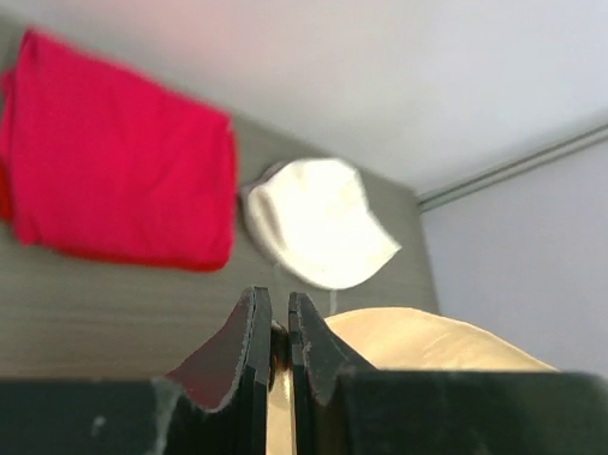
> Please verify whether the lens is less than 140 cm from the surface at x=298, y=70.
yes
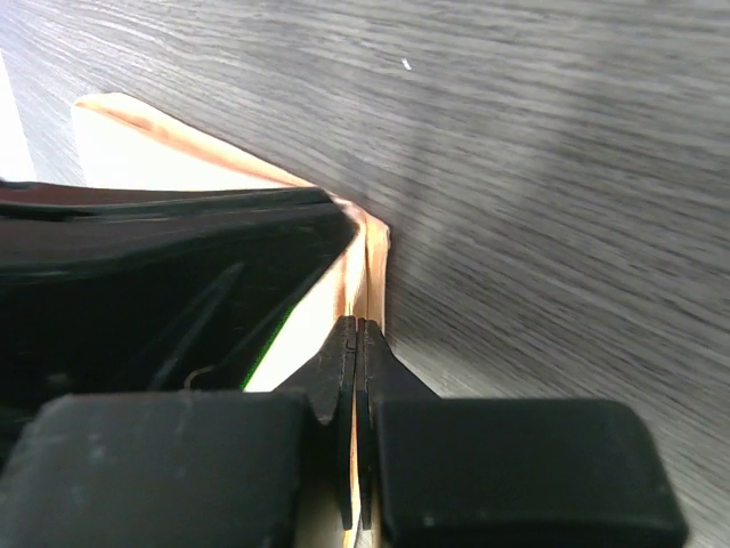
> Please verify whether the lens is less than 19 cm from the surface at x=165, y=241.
yes
